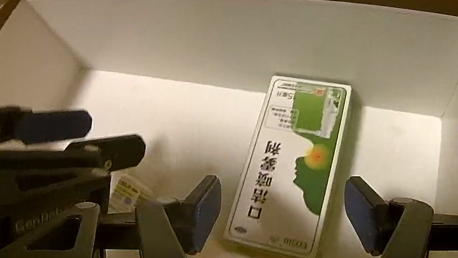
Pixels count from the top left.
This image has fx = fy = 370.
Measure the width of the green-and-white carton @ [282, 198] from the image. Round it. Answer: 5 cm
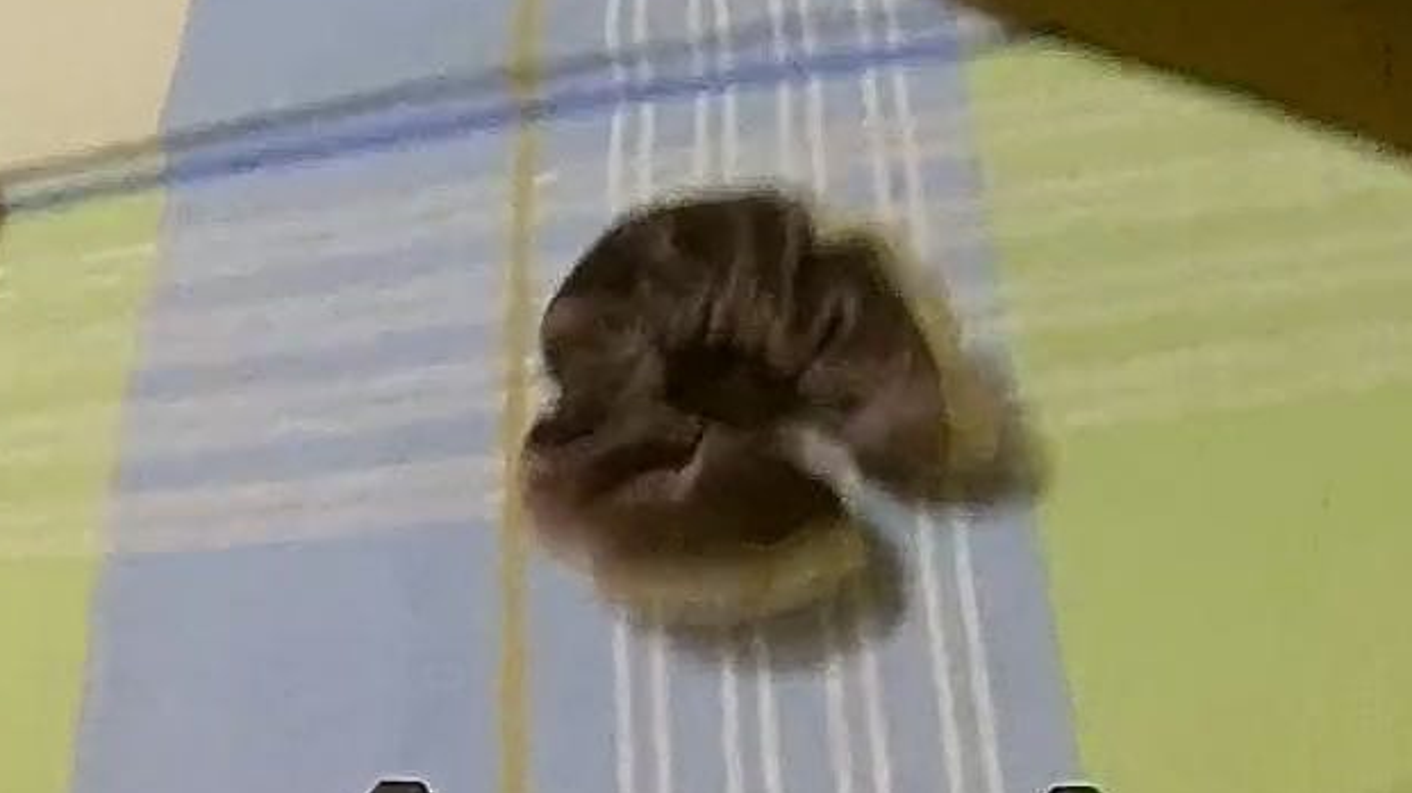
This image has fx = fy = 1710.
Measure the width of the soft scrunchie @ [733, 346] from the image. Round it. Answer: 6 cm
